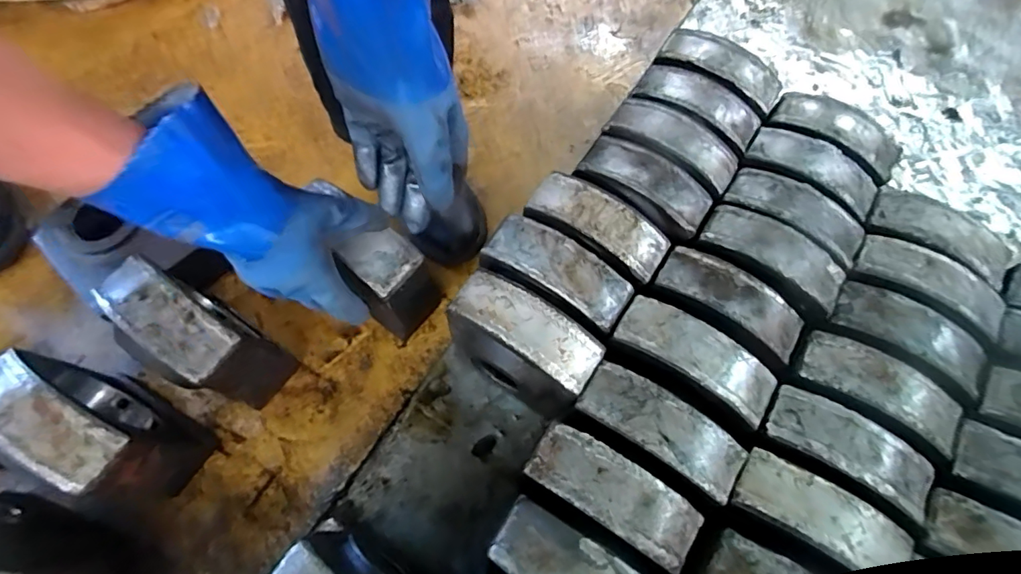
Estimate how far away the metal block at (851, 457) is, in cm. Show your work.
Endpoints: (774, 403), (927, 495)
Physical span ≈ 16.9 cm
Span in the image = √((927 − 774)² + (495 − 403)²) = 179 px
Focal length ≈ 500 px
Depth = focal length × physical span ÷ span in the image = 500 × 16.9 ÷ 179 = 47.2 cm
